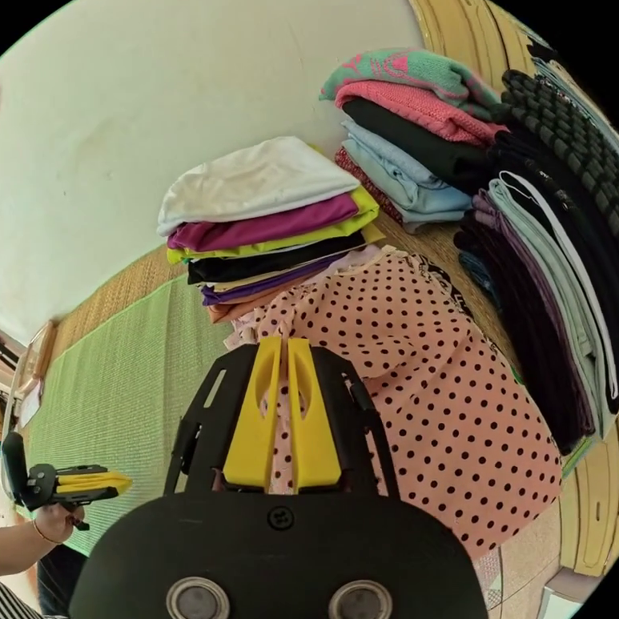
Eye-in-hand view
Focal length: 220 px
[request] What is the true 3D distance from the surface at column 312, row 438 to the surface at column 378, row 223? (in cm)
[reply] I get 52.9cm.
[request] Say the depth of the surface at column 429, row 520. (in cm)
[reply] Somewhere near 3.7cm.
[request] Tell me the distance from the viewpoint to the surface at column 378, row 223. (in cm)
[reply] 50.5cm or so.
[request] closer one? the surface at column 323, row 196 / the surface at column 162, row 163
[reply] That's the surface at column 323, row 196.
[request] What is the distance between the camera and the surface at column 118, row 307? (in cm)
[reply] Its depth is about 59.2cm.
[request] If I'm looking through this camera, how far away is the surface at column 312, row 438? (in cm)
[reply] Looks like 6.5cm.
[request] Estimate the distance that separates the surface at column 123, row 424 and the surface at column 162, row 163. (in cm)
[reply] Estimated: 75.1cm.
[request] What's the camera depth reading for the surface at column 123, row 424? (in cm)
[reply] Estimated at 33.5cm.
